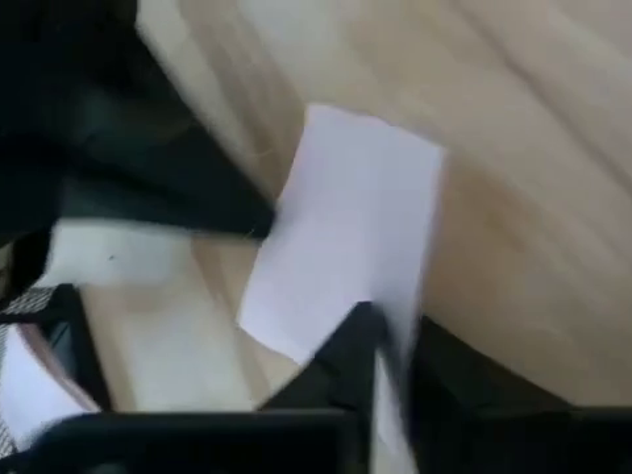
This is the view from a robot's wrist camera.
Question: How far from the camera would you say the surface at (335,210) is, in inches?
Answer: Roughly 5 in

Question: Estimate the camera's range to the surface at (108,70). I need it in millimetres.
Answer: Roughly 114 mm

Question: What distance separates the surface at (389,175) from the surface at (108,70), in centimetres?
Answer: Roughly 8 cm

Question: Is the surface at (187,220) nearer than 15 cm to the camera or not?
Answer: Yes

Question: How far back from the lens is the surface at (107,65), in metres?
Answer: Roughly 0.11 m

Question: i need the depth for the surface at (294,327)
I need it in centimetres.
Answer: Roughly 13 cm

